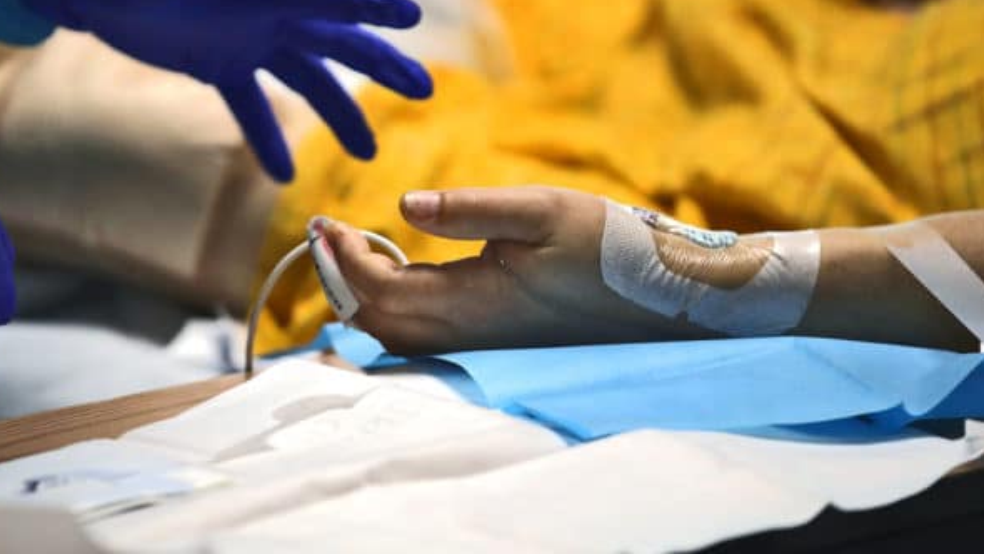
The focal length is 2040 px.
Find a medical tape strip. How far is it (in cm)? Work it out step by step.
Pixel: (699, 297)
Opposite edges: (601, 259), (809, 297)
Size in the image = √((809 - 601)² + (297 - 259)²) = 211 px
True size ≈ 8.7 cm
Distance = focal length · true size / size in the image = 2040 · 8.7 / 211 = 84.1 cm
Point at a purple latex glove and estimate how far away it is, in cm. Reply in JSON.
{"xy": [212, 15], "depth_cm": 94.5}
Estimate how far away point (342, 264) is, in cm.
85.8
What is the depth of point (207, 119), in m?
1.070
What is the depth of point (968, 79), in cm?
103.1
